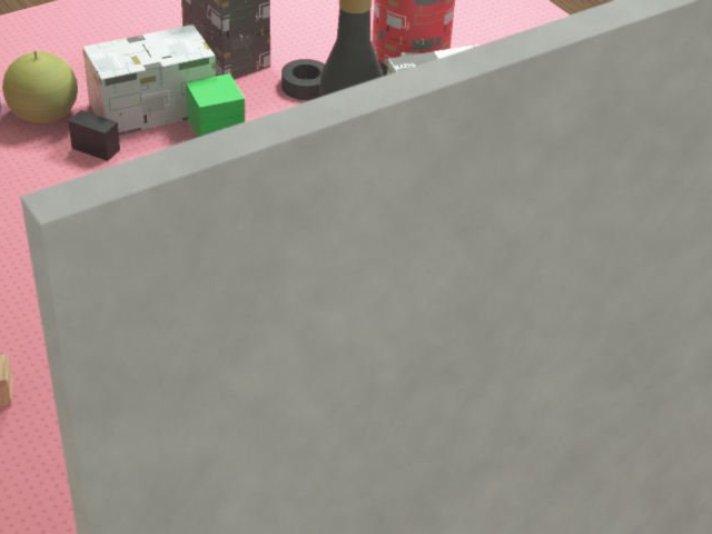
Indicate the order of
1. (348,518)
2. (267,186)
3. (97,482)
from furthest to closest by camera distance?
1. (348,518)
2. (97,482)
3. (267,186)

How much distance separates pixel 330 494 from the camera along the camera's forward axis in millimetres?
702

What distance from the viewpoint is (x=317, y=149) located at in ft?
1.769

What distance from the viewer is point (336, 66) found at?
1192mm

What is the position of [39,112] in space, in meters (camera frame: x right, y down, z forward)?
(-0.328, -0.160, 1.341)

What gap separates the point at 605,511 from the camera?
36.20 inches

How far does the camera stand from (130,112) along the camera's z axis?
1.355 metres

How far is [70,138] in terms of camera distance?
1.338 m

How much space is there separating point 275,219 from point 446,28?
88.8cm

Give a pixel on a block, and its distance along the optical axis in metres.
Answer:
[94,135], 1.318 metres

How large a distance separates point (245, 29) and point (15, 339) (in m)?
0.469

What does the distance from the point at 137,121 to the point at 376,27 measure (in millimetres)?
278

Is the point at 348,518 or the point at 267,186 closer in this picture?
the point at 267,186

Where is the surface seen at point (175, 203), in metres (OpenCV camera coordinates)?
(-0.072, -0.025, 0.512)

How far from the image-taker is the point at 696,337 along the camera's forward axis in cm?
84.0

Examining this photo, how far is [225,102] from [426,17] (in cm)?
23.3

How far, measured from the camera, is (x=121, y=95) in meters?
1.337
